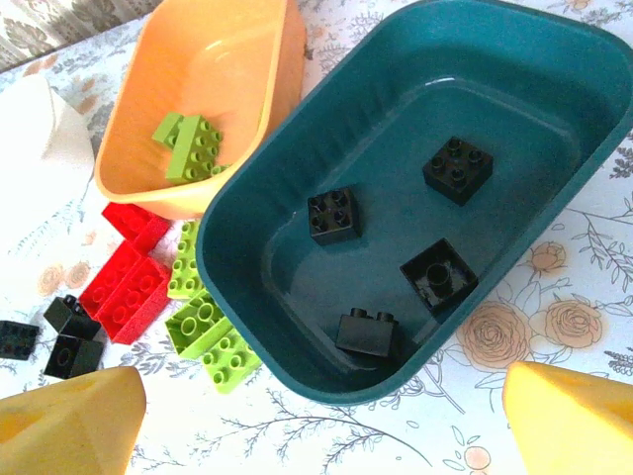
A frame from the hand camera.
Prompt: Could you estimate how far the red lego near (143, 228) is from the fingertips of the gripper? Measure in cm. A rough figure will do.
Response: 28 centimetres

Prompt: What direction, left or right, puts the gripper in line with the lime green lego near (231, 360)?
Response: left

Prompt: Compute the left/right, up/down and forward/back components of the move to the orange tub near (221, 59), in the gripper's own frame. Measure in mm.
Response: 105 millimetres to the left, 70 millimetres up, 388 millimetres forward

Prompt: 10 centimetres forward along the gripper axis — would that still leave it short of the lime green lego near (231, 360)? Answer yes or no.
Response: yes

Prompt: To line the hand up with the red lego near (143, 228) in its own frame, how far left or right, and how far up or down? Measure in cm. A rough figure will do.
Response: 15 centimetres to the left, 6 centimetres down

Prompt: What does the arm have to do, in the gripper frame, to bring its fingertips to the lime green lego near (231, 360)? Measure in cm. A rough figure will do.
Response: 6 centimetres to the left, 11 centimetres down, 13 centimetres forward

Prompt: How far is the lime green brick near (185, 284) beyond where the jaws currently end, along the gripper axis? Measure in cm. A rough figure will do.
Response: 18 centimetres

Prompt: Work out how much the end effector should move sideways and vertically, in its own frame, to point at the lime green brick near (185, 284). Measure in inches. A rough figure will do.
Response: 4 inches to the left, 3 inches down

